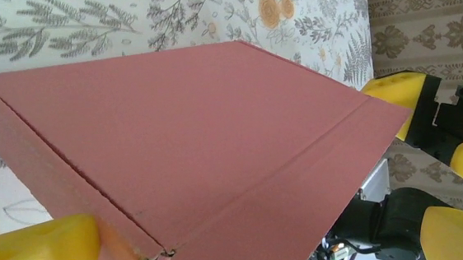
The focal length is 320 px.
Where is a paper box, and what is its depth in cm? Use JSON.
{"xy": [222, 155], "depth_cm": 12.4}
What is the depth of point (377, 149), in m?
0.150
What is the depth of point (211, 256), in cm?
8.5
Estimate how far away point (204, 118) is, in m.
0.146
